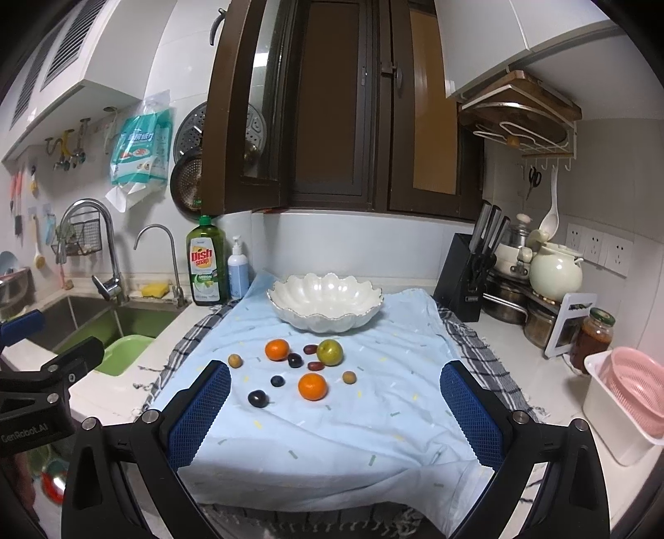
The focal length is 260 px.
Input: Need depth of the spot at pixel x=535, y=358 from the camera. Measure in m. Number only.
Output: 0.456
Input: please estimate depth for the spot at pixel x=396, y=229
Measure in m. Number only.
Output: 0.736
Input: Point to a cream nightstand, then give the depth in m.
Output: not in the image
